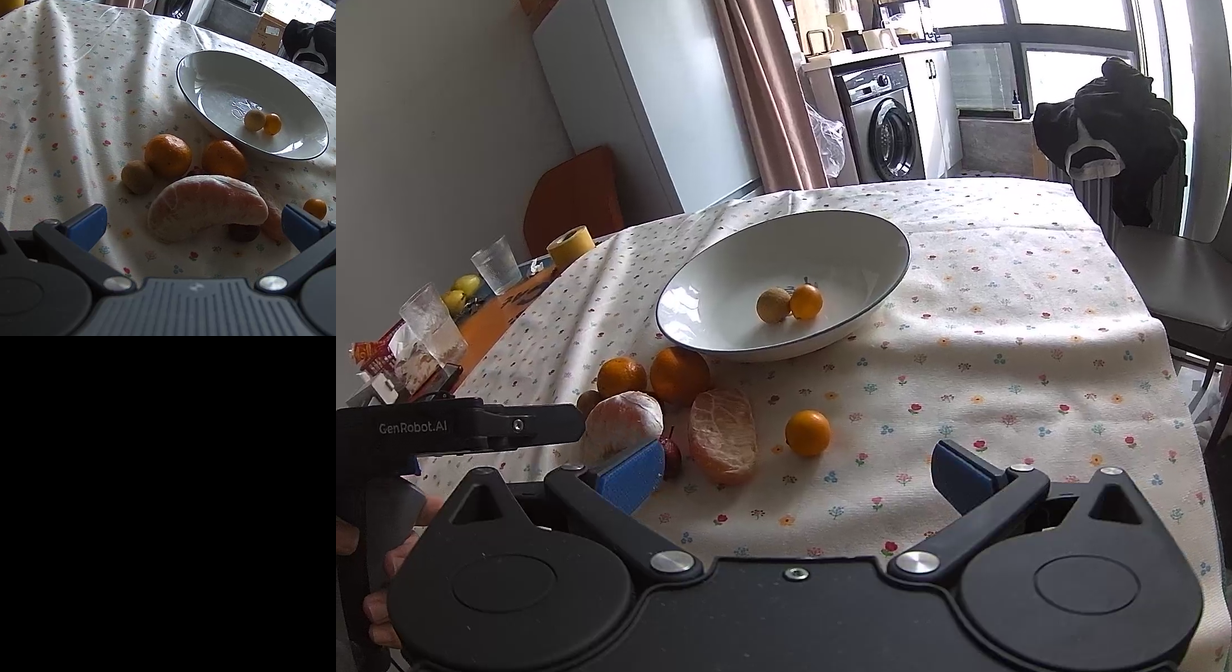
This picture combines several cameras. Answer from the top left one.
Q: Determine whether the brown fruit near x=138, y=176 is wider than 0.06 m. Reply YES or NO.
A: NO.
Q: Camera distance of the brown fruit near x=138, y=176? Tell me briefly.
A: Approximately 0.203 m.
